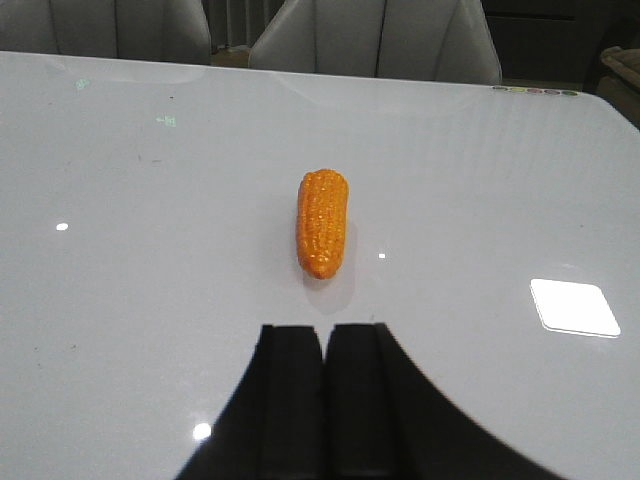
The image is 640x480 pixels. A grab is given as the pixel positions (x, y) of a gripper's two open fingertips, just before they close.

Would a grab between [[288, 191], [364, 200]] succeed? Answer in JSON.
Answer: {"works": false, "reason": "off_balance"}

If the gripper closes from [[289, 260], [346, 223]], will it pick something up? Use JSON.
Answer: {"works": false, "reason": "finger_hits_object"}

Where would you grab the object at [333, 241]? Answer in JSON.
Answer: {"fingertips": [[284, 232], [356, 237]]}

